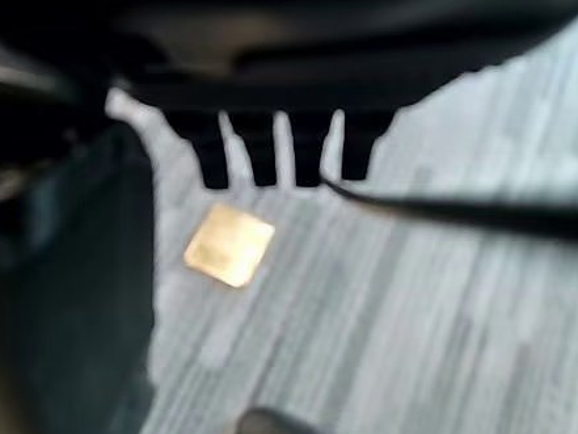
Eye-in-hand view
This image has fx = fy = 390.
(1) closer one? the surface at 173,79 / the surface at 261,181
Solution: surface at 173,79
(2) quick q: the surface at 441,344 under 1000 mm from the cam? Reply YES or NO.
Solution: YES.
(3) The surface at 252,391 — depth (mm)?
Solution: 603
(4) Can you estimate how far the surface at 173,79 is from the surface at 441,344 (mm)?
Solution: 655
(5) For this image, determine the depth of the surface at 25,359. (in mm)
Solution: 75
(6) how far between the surface at 25,359 and the surface at 261,181
(in mm)
Solution: 86
(7) Compute the norm of the vector from the surface at 146,306 to the surface at 252,391. (in mm)
Solution: 556
